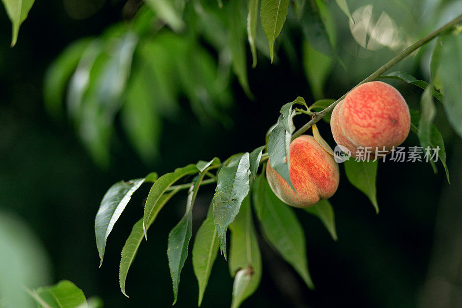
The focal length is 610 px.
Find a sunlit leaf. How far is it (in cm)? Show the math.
Position in the image: (281, 227)
Edges: (257, 179), (312, 286)
Size in pixels = √((312 − 257)² + (286 − 179)²) = 120 px
True size ≈ 12.2 cm
Depth = focal length × true size ÷ size in pixels = 610 × 12.2 ÷ 120 = 62.0 cm
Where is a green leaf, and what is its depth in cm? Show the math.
Position in the image: (183, 234)
Edges: (174, 303), (212, 160)
Size in pixels = √((212 − 174)² + (303 − 160)²) = 148 px
True size ≈ 11.4 cm
Depth = focal length × true size ÷ size in pixels = 610 × 11.4 ÷ 148 = 47.0 cm
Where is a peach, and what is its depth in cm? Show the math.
Position in the image: (371, 119)
Edges: (332, 134), (407, 105)
Size in pixels = √((407 − 332)² + (134 − 105)²) = 80 px
True size ≈ 5.9 cm
Depth = focal length × true size ÷ size in pixels = 610 × 5.9 ÷ 80 = 45.0 cm
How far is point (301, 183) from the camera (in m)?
0.49
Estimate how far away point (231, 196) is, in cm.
44.1
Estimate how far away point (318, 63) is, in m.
0.73
